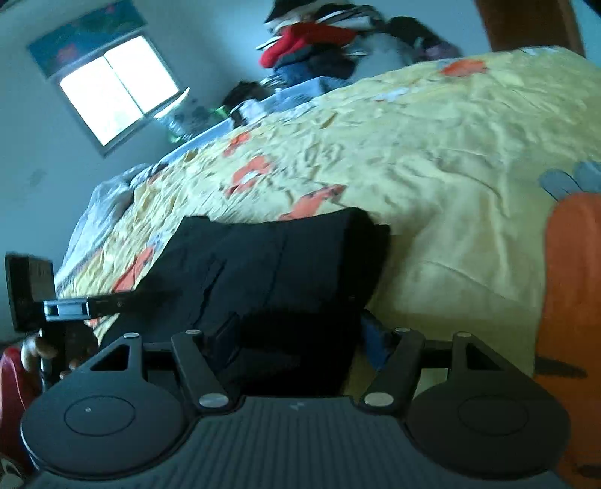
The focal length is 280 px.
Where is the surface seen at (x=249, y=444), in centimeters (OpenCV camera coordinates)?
(-1.0, 3.5, 4.3)

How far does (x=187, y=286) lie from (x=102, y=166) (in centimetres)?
243.1

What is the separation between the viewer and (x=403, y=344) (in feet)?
0.28

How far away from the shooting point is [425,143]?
0.790 ft

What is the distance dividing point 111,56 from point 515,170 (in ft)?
10.30

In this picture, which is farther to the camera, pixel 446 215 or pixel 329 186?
pixel 329 186

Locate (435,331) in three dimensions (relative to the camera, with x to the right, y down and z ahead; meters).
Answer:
(0.065, 0.038, 0.123)

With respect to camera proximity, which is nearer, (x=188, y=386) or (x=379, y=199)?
(x=188, y=386)

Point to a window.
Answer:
(116,87)

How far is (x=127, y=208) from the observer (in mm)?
1157

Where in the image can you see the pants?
[271, 263]

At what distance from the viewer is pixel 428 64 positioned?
1.424 feet

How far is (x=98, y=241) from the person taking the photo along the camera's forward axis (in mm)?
987

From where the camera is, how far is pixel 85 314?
190 millimetres

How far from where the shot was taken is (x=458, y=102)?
0.874 ft

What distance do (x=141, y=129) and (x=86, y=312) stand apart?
8.458 ft

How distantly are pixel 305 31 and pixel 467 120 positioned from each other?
1.72 meters

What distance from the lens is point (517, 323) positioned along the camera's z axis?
0.10m

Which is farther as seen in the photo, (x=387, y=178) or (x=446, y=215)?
(x=387, y=178)
